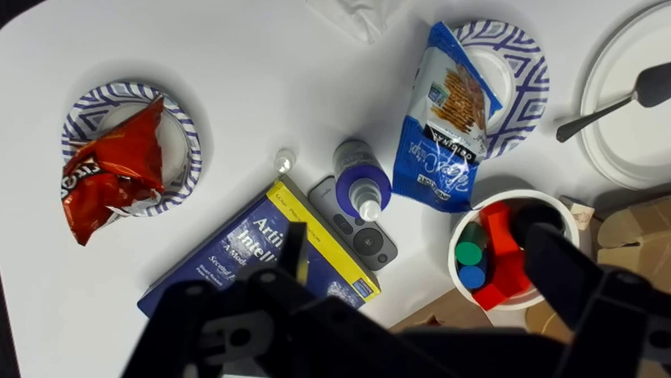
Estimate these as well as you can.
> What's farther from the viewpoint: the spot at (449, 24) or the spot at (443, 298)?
the spot at (443, 298)
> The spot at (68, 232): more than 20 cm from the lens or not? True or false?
true
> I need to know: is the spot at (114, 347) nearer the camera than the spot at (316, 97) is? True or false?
false
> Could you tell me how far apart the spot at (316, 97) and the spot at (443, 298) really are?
32 cm
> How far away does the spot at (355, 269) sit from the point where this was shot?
49 cm
